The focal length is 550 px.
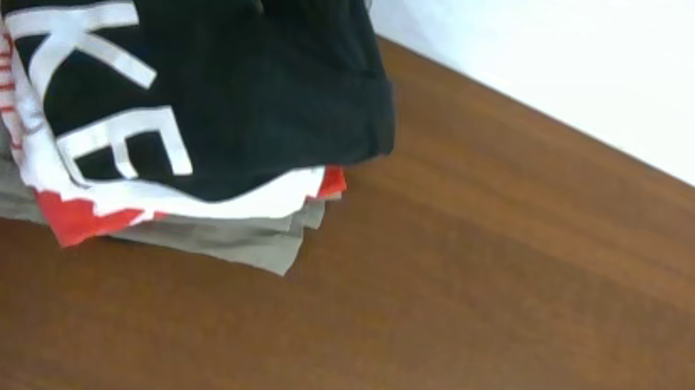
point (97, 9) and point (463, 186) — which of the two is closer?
point (97, 9)

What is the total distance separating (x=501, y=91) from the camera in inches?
22.76

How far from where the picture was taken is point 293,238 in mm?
455

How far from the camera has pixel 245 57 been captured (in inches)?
14.71

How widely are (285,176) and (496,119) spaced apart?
0.272m

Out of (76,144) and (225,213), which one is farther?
(225,213)

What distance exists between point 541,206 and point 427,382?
0.715 ft

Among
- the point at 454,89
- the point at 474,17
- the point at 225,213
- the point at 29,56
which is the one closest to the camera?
the point at 29,56

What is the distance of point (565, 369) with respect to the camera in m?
0.508

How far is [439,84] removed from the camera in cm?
56.4

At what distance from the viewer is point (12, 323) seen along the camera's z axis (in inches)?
16.80

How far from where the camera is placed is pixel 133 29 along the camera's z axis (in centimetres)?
36.2

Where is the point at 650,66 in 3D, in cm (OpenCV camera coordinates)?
(27.4, -11.7, 47.3)

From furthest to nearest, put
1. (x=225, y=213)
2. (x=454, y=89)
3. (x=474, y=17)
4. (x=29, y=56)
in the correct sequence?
1. (x=454, y=89)
2. (x=474, y=17)
3. (x=225, y=213)
4. (x=29, y=56)

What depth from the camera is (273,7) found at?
15.60 inches

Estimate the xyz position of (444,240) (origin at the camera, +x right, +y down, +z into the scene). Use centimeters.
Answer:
(9.5, 4.4, 51.8)

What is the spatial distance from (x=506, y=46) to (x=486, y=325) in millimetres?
268

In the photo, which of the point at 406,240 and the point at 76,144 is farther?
the point at 406,240

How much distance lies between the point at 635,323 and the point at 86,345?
20.34 inches

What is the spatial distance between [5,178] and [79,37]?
0.452 ft

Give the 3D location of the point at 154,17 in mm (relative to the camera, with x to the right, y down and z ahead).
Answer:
(-120, -111, 368)

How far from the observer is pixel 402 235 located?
511 mm

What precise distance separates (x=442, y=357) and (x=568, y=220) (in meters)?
0.203
